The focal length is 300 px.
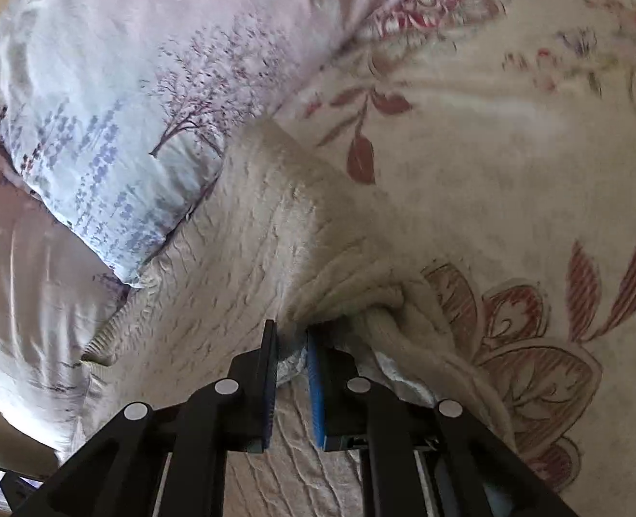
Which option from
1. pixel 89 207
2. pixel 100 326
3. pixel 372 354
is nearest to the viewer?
pixel 372 354

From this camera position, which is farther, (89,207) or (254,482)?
(89,207)

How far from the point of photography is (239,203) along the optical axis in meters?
0.188

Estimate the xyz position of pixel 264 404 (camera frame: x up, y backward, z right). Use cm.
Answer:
(-4.0, -7.4, -1.4)

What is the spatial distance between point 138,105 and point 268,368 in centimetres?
21.4

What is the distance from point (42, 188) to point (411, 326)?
34.0 centimetres

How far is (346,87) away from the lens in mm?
186

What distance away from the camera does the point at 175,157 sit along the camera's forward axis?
208 millimetres

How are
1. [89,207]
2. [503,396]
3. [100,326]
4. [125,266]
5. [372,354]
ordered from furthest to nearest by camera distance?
1. [100,326]
2. [125,266]
3. [89,207]
4. [372,354]
5. [503,396]

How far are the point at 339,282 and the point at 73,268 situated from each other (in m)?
0.325

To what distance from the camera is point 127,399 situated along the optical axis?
0.221m

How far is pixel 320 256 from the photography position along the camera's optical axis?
11.1 centimetres

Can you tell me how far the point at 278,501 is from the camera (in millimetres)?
98

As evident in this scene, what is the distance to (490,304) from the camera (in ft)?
0.291

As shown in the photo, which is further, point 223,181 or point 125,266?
point 125,266

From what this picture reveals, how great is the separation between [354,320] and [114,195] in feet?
0.757

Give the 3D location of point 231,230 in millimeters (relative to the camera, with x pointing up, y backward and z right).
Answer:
(18, -191, -57)

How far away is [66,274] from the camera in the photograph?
0.252m

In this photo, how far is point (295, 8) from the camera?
0.163 metres

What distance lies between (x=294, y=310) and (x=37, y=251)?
0.336 m

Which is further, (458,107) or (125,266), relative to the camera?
(125,266)

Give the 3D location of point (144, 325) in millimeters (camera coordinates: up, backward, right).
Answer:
(-64, -238, -159)

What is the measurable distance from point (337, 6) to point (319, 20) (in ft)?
0.073
